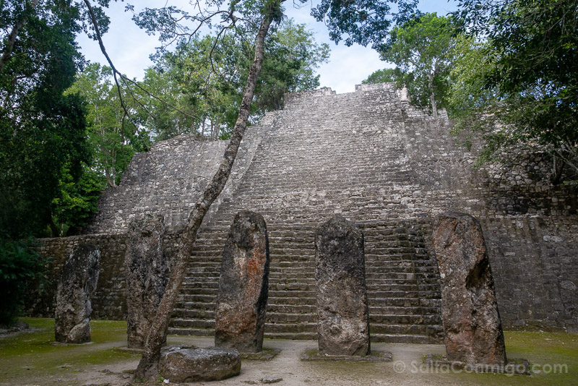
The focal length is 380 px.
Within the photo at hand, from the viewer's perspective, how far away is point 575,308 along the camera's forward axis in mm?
6930

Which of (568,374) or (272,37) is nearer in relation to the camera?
(568,374)

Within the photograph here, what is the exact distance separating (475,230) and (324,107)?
13.8 meters

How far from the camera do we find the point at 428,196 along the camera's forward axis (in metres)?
10.7

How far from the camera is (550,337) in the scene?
252 inches

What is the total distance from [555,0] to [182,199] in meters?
12.0

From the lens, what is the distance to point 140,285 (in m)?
5.62

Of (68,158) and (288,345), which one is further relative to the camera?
(68,158)

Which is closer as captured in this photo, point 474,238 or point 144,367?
point 144,367

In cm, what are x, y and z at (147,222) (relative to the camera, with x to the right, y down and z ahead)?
(-224, 47, 600)

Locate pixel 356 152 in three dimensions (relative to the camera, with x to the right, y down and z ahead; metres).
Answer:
(2.38, -1.44, 13.38)

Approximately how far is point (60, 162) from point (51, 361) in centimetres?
509

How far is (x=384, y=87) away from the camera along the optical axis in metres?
18.4

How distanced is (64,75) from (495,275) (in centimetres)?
1006

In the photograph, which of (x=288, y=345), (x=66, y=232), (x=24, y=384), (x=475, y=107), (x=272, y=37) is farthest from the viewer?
(x=66, y=232)

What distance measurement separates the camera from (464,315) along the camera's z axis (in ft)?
14.7

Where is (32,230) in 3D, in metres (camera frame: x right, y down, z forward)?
(-7.83, 1.16, 11.57)

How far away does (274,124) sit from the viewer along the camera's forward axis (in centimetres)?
1684

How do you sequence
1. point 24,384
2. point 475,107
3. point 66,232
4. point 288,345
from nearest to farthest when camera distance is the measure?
point 24,384 < point 288,345 < point 475,107 < point 66,232

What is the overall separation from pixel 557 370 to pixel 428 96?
19.9m

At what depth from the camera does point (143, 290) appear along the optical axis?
557 cm

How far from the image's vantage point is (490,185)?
35.0 feet

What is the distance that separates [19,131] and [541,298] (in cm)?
1074
